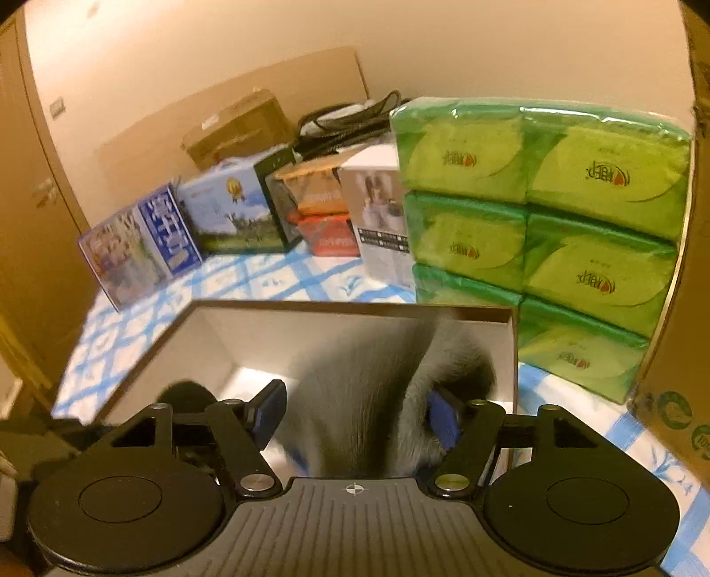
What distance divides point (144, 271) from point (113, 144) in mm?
966

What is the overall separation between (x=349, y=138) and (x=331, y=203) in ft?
2.171

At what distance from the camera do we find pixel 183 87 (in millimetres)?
1122

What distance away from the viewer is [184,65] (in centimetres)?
106.6

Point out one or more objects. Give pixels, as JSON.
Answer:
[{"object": "grey soft cloth", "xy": [364, 399]}]

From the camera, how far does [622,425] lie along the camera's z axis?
0.703 ft

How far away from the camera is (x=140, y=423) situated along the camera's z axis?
7.4 cm

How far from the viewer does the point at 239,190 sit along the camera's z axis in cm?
61.8

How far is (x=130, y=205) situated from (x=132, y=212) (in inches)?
0.70

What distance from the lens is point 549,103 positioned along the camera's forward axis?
190mm

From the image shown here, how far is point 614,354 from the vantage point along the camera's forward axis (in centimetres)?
22.3

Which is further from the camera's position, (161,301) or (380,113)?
(380,113)

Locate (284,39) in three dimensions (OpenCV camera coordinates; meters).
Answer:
(-0.330, -1.269, 1.168)

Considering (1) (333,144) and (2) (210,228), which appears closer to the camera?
(2) (210,228)

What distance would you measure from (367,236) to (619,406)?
381 millimetres

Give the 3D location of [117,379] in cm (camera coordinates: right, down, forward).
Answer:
(-43.0, 13.1, 48.3)

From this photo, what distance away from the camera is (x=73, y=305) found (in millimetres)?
1377

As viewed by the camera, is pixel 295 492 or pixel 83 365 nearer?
pixel 295 492
